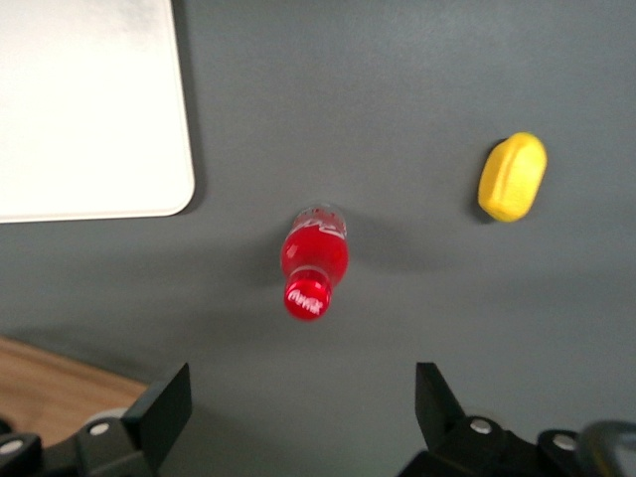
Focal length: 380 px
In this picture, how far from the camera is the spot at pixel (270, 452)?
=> 46.6cm
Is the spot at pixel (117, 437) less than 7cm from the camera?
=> nope
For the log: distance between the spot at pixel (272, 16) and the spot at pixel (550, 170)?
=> 30.4cm
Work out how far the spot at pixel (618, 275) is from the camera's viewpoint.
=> 40.6cm
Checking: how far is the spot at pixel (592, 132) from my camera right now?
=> 36.9cm
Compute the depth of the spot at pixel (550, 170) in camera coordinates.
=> 37.8cm
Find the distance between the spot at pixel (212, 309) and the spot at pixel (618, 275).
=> 43.9cm
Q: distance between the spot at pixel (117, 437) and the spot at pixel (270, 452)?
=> 43.1cm
